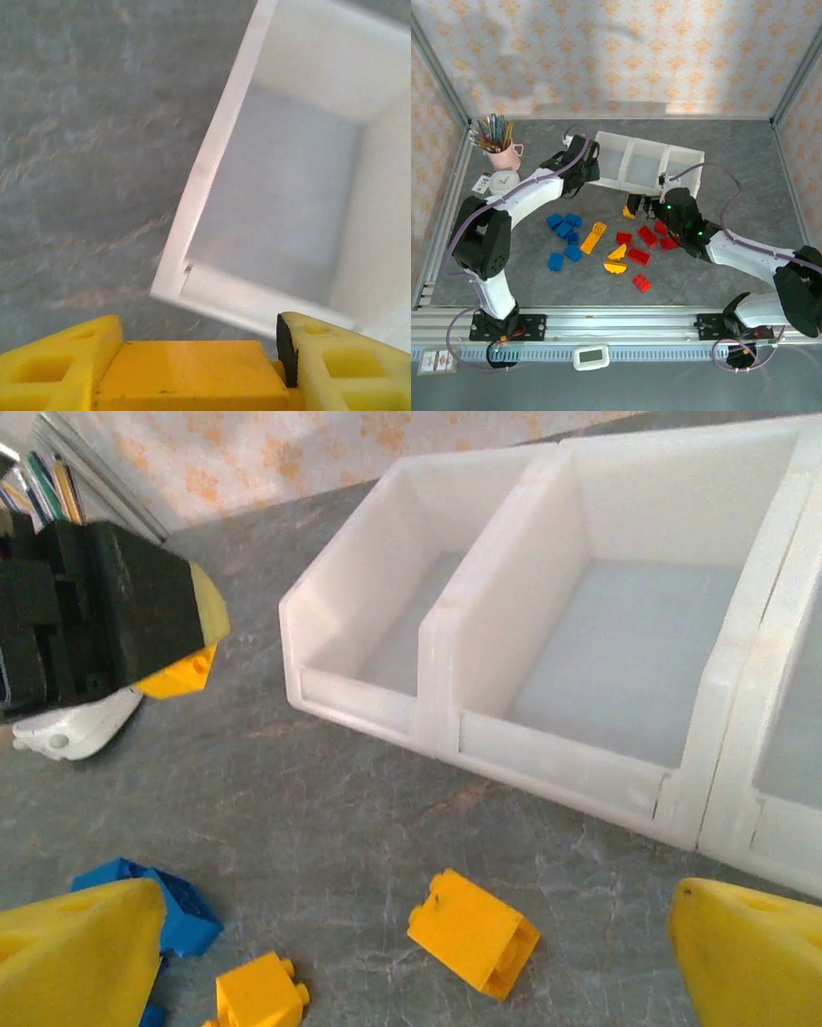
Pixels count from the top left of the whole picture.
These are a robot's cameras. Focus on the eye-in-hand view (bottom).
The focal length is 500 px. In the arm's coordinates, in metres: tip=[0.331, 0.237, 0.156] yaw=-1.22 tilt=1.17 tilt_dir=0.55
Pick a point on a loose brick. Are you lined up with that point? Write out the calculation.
Loose brick: pixel (474, 929)
Going straight down, the gripper lands at: (570, 1011)
Error right in the picture ~ -0.027 m
Error up in the picture ~ 0.026 m
Picture right, in the arm's axes = (cos(yaw), sin(yaw)) = (cos(-1.22), sin(-1.22)) = (0.344, -0.939)
Picture up, in the arm's axes = (-sin(yaw), cos(yaw)) = (0.939, 0.344)
Move = error right * picture right + error up * picture up = -0.027 * (0.344, -0.939) + 0.026 * (0.939, 0.344) = (0.015, 0.034) m
Goal = tip + move = (0.331, 0.237) + (0.015, 0.034) = (0.346, 0.271) m
Distance to move = sqrt(0.015**2 + 0.034**2) = 0.037 m
Lined up (within 0.02 m)? 0.037 >= 0.02, so no
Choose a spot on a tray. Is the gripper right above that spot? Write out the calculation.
Tray: pixel (435, 656)
Going straight down, the gripper lands at: (570, 1011)
Error right in the picture ~ -0.023 m
Error up in the picture ~ 0.137 m
Picture right, in the arm's axes = (cos(yaw), sin(yaw)) = (cos(-1.22), sin(-1.22)) = (0.344, -0.939)
Picture up, in the arm's axes = (-sin(yaw), cos(yaw)) = (0.939, 0.344)
Move = error right * picture right + error up * picture up = -0.023 * (0.344, -0.939) + 0.137 * (0.939, 0.344) = (0.121, 0.069) m
Goal = tip + move = (0.331, 0.237) + (0.121, 0.069) = (0.452, 0.306) m
Distance to move = sqrt(0.121**2 + 0.069**2) = 0.139 m
Lined up (within 0.02 m)? 0.139 >= 0.02, so no
